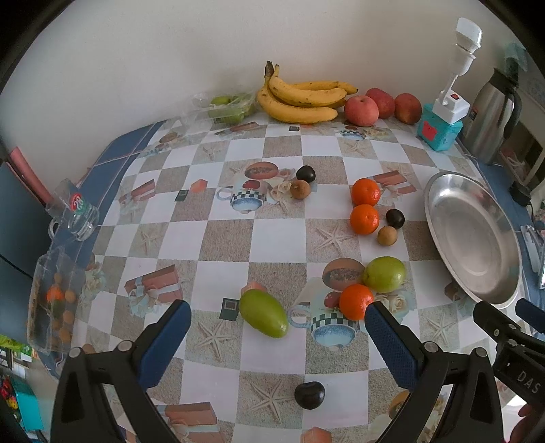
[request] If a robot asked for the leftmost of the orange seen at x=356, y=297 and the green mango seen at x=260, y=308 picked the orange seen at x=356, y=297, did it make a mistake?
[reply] yes
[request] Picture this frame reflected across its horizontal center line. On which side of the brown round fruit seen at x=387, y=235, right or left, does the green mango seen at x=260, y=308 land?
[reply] left
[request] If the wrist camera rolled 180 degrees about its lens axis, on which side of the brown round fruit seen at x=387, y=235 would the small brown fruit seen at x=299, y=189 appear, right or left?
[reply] right
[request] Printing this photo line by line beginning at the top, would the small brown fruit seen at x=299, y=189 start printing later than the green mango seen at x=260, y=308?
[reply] no
